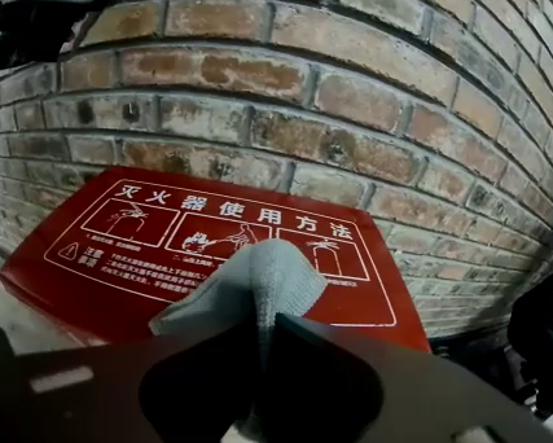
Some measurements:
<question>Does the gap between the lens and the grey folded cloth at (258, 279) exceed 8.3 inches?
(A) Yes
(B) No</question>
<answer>(B) No</answer>
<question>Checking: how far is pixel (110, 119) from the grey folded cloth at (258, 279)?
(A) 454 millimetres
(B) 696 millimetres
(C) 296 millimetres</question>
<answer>(C) 296 millimetres</answer>
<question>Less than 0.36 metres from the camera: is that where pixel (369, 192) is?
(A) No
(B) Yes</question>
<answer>(B) Yes</answer>
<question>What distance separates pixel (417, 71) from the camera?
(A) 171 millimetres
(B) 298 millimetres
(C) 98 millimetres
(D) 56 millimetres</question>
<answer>(A) 171 millimetres</answer>
